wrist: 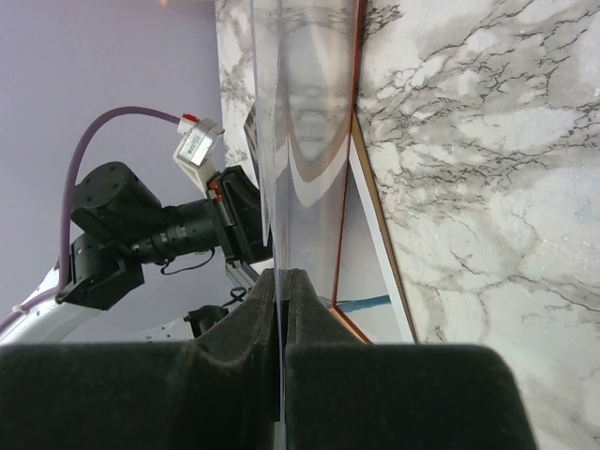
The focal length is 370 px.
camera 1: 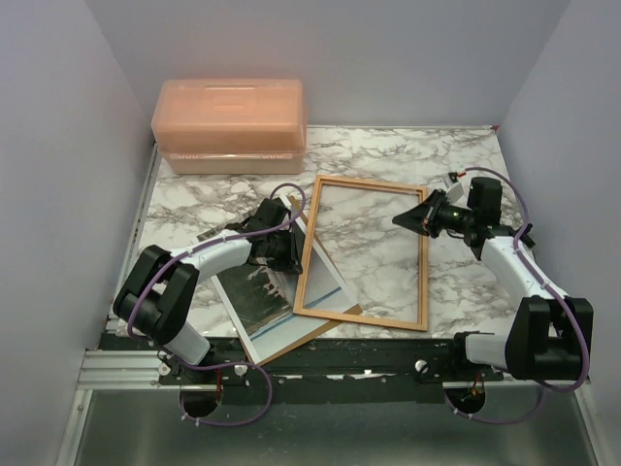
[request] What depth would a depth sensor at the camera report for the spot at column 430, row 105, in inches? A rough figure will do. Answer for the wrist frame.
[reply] ~11 inches
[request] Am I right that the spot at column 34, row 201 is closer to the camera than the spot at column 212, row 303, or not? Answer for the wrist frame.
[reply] yes
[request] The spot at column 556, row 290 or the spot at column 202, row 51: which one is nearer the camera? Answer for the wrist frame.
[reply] the spot at column 556, row 290
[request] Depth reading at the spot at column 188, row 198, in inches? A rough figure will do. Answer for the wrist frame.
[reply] ~34 inches
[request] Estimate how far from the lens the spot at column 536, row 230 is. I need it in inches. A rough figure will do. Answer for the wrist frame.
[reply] ~9 inches
